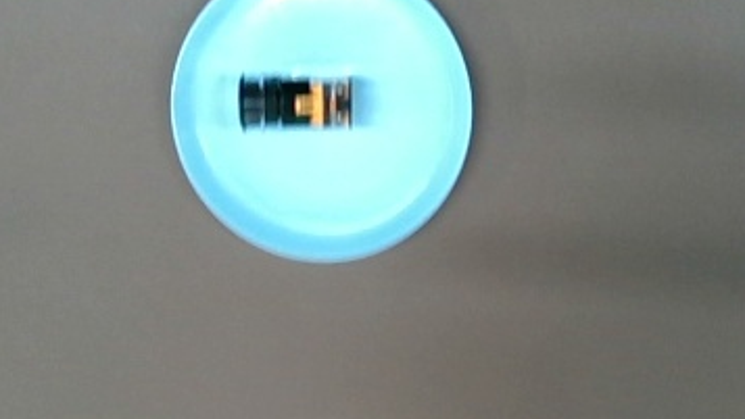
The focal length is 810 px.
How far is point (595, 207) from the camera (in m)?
0.506
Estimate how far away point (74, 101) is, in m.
0.529
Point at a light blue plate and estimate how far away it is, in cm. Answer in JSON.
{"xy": [326, 194], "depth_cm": 52.2}
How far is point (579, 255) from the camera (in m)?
0.516
